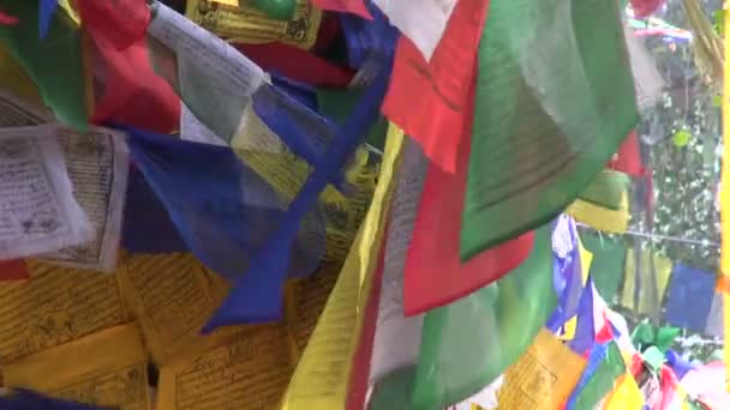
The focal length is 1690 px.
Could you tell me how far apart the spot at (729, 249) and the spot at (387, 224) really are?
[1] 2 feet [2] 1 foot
1
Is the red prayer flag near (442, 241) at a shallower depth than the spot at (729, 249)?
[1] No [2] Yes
2
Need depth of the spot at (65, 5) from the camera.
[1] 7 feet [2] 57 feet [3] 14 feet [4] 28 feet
1
